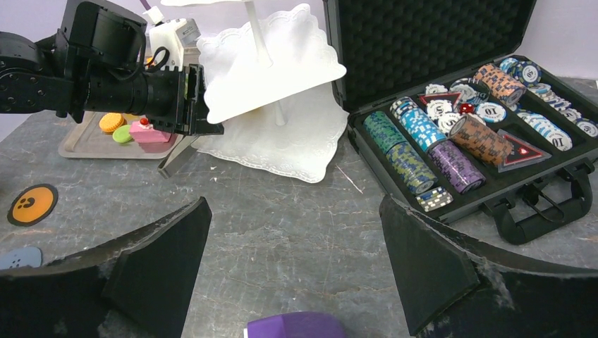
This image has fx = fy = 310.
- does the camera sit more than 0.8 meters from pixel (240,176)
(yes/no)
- no
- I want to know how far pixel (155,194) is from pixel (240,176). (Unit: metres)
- about 0.146 meters
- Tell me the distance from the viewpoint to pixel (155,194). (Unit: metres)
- about 0.509 meters
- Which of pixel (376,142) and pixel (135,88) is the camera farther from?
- pixel (376,142)
